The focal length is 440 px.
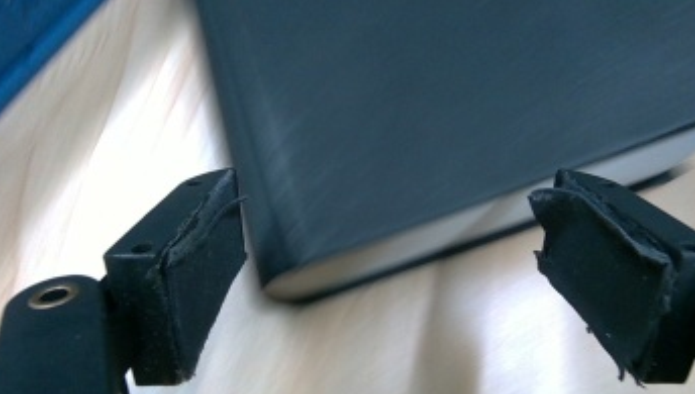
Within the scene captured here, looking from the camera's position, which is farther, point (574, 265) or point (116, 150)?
point (116, 150)

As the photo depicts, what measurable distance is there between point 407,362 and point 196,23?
16.6 cm

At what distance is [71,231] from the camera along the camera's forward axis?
0.499 feet

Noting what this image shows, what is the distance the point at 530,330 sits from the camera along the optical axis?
13.4 centimetres

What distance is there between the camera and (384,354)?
13.1 cm

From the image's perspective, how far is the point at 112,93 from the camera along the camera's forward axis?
18.2 cm

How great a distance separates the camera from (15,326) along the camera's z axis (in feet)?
0.203

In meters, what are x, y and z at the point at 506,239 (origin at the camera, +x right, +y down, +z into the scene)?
(0.055, 0.015, 0.148)

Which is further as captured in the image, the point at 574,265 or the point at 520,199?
the point at 520,199

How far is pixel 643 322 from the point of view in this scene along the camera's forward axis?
0.070m

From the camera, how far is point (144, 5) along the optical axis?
207mm

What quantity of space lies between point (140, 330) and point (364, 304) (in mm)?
79

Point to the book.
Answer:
[463,87]

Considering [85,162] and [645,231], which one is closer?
[645,231]

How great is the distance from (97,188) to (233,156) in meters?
0.050

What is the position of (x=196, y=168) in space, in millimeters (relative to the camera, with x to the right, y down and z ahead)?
(-55, -10, 164)

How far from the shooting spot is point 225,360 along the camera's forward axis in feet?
0.431

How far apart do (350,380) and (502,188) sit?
0.233 feet
